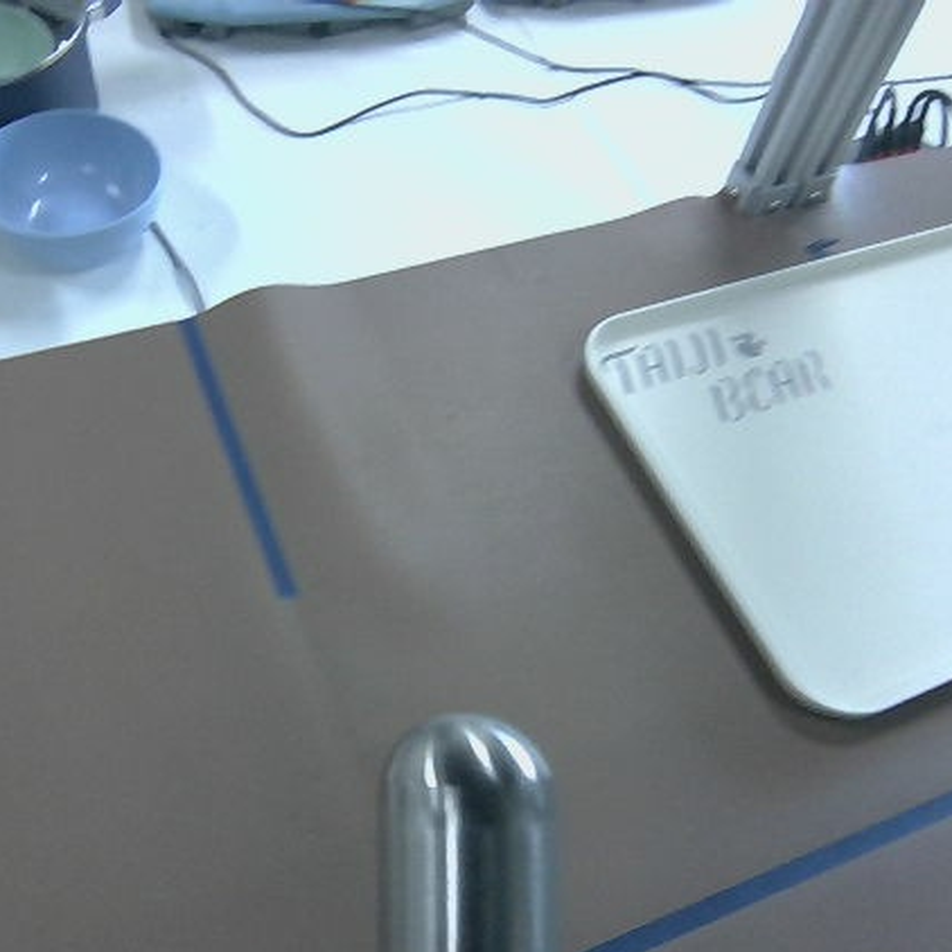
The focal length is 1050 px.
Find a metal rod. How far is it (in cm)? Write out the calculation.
Position in the image: (470, 930)
Endpoints: (382, 898), (553, 898)
Size in pixels = 553 − 382 = 171 px
Real size ≈ 2.4 cm
Depth = focal length × real size ÷ size in pixels = 1050 × 2.4 ÷ 171 = 14.7 cm
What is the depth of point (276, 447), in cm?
55.8
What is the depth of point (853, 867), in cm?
46.3
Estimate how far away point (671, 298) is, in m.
0.64
